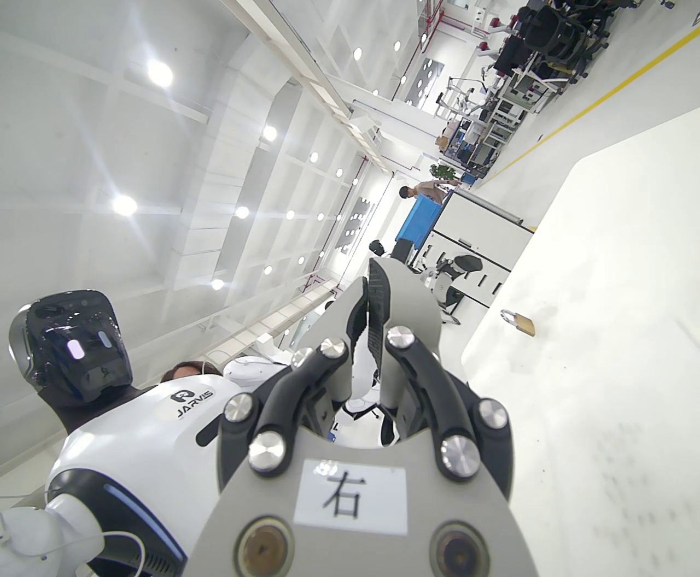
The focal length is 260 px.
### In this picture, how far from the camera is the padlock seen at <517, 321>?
Approximately 1.6 ft.

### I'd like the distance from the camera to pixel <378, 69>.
Its depth is about 18.2 ft.

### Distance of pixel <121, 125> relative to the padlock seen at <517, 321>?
Close to 12.4 ft.

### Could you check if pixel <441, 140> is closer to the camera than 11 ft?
No.

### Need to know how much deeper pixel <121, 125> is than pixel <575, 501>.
Roughly 7.4 ft farther from the camera.

